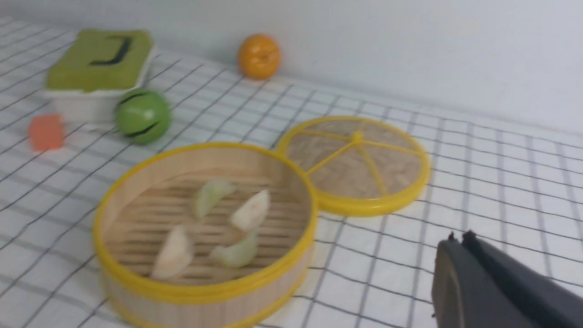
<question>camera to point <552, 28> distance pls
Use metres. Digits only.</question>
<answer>0.619</answer>
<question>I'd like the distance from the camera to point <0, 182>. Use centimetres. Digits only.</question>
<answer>51.8</answer>
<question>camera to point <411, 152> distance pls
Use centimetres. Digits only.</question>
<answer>59.0</answer>
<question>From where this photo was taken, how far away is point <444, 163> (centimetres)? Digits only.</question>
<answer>62.0</answer>
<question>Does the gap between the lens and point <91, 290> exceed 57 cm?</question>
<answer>No</answer>
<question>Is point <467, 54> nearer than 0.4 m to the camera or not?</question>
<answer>No</answer>
